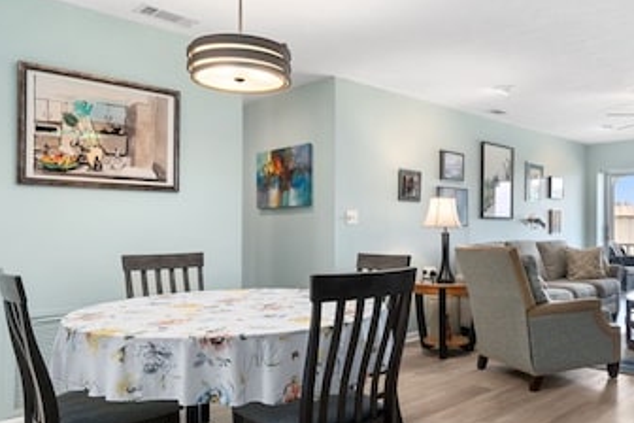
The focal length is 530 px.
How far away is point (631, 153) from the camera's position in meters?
6.94

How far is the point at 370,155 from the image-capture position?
472 cm

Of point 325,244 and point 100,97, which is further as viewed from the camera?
point 325,244

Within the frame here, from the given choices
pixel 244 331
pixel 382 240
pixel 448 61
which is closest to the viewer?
pixel 244 331

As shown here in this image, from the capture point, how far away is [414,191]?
197 inches

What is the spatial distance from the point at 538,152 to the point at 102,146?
5241 mm

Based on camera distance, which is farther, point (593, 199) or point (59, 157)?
point (593, 199)

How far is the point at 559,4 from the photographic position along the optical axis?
2916 mm

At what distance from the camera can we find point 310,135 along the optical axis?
473 cm

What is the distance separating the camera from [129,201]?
3.51 meters

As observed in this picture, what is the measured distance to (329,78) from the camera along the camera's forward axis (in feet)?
15.0

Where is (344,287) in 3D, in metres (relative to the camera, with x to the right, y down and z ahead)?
(0.10, 0.24, 1.64)

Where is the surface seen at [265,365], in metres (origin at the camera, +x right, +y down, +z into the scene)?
(-0.16, 0.52, 1.79)

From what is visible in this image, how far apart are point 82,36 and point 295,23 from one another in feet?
4.06

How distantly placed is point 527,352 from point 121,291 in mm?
2618

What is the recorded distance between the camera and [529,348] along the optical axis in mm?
3287

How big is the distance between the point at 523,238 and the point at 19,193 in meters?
5.24

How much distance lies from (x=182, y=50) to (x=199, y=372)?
2.58 m

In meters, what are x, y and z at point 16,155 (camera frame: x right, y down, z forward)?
(-1.58, -0.29, 3.15)

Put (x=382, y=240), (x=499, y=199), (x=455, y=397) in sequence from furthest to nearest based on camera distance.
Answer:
(x=499, y=199) > (x=382, y=240) > (x=455, y=397)

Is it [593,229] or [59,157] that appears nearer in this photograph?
[59,157]

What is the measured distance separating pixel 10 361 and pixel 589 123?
19.8ft

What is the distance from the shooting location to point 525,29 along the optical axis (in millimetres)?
3301
